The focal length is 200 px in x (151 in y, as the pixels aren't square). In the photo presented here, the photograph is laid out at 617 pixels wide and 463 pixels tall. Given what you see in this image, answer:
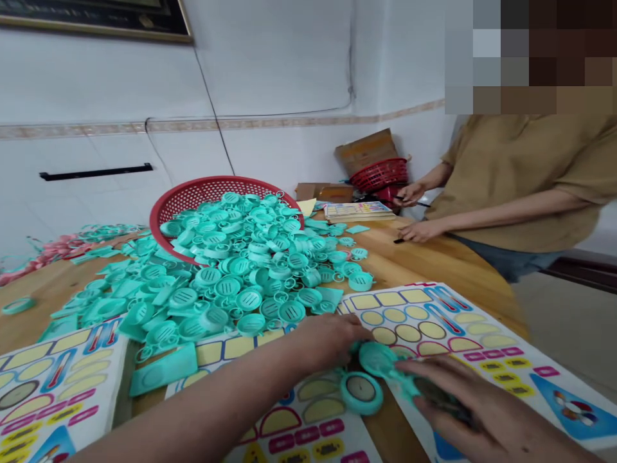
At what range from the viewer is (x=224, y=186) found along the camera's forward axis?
62.6 cm

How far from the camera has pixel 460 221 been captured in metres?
0.54

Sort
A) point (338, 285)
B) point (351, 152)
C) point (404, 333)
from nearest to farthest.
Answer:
1. point (404, 333)
2. point (338, 285)
3. point (351, 152)

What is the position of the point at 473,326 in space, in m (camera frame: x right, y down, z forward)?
(0.259, 0.199, 0.330)

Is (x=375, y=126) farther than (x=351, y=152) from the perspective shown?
Yes

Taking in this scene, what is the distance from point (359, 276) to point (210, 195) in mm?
535

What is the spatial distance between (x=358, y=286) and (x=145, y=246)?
71.2 cm

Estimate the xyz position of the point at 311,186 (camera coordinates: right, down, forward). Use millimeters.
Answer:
(21, -464, 1607)

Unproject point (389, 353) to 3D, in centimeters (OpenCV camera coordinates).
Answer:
(10.8, 22.0, 27.3)

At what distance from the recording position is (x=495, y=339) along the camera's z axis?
0.31m

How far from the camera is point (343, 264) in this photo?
0.48 metres

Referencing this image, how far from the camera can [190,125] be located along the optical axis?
125.8cm

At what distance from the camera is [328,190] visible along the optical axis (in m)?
1.56

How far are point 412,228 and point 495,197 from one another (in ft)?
0.69

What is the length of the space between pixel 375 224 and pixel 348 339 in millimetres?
671

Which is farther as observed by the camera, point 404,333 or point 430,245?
point 430,245

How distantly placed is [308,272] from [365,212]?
1.805 ft

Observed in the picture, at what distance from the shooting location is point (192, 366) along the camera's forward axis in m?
0.27

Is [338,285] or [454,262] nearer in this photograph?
[338,285]

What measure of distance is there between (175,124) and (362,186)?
1492 mm

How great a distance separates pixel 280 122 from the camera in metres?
1.54

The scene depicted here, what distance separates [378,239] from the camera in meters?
0.68

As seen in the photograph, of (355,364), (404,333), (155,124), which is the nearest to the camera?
(355,364)
